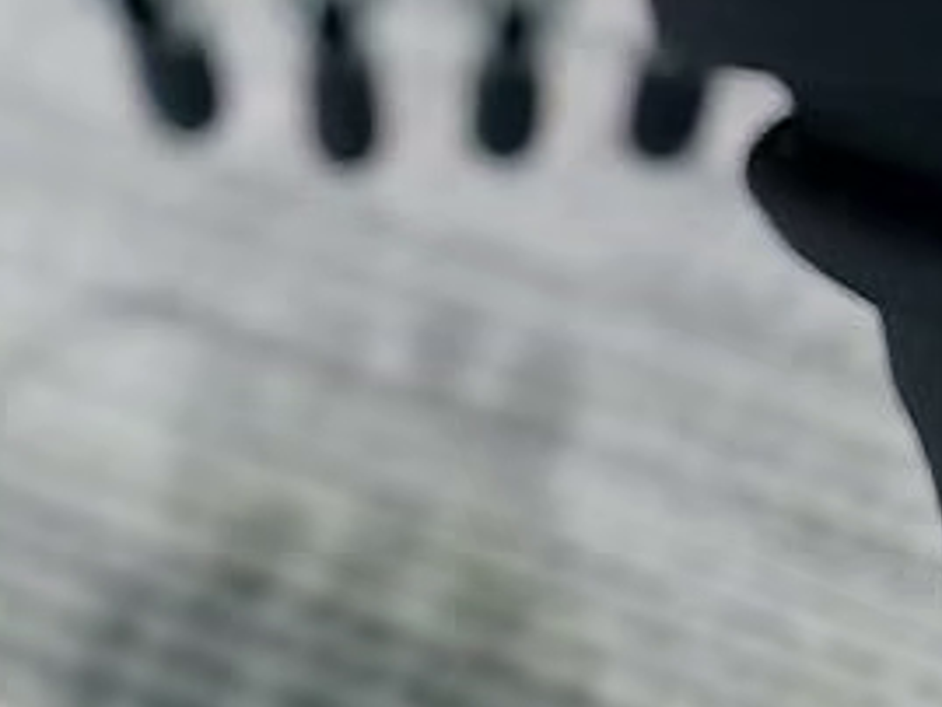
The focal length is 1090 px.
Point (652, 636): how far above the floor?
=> 0.0 centimeters
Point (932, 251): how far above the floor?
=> 18.1 centimeters
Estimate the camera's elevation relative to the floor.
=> 24.0 centimeters
